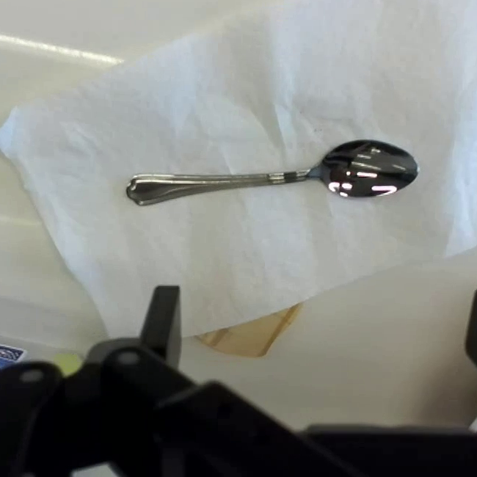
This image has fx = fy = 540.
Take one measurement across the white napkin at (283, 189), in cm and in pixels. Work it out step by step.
Physical size ≈ 17.6 cm
Edge pixels: (228, 19), (317, 293)
Size in the image = √((317 - 228)² + (293 - 19)²) = 288 px
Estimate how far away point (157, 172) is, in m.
0.326
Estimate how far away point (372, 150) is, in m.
0.302
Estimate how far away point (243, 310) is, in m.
0.364
